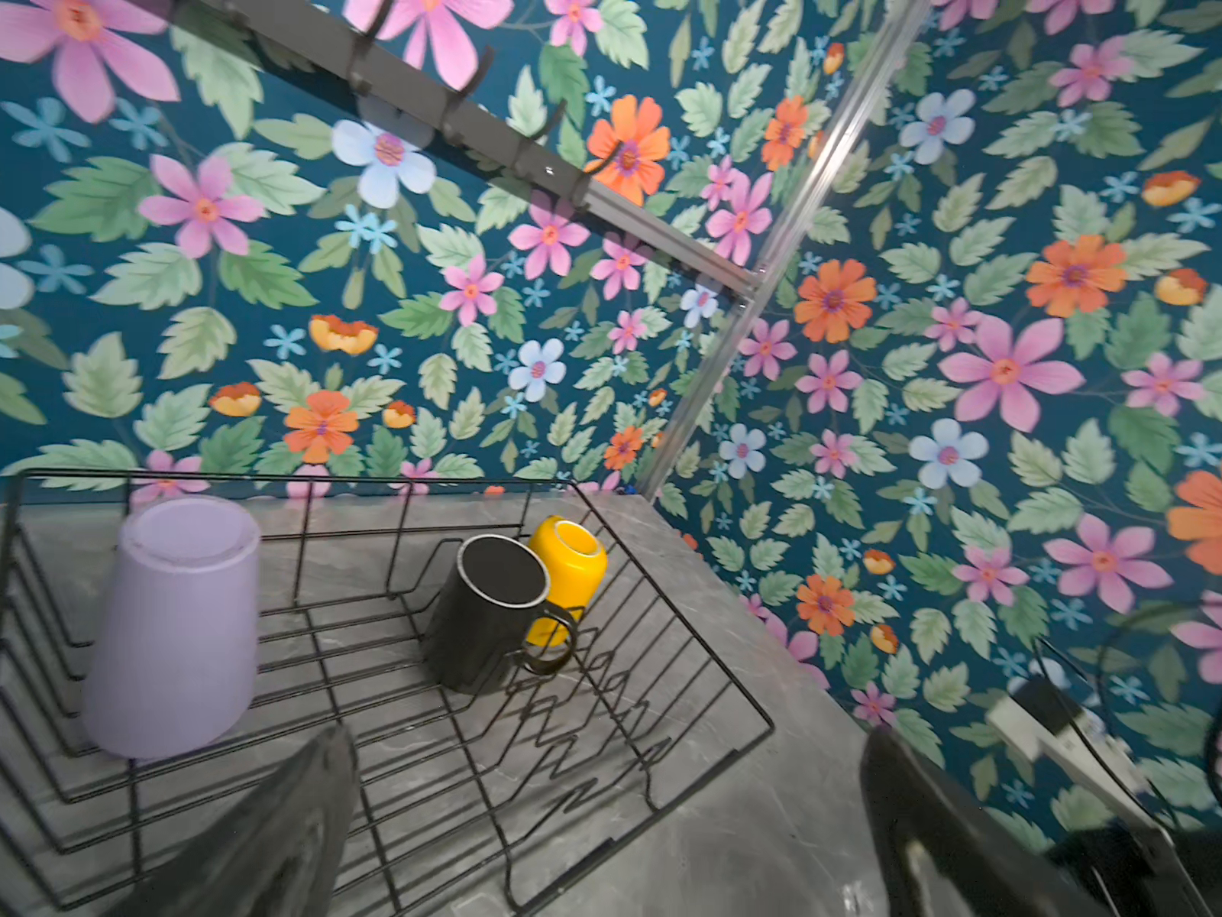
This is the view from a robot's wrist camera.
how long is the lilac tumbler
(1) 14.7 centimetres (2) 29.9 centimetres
1
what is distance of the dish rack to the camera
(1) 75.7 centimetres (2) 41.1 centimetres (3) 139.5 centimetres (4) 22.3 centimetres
2
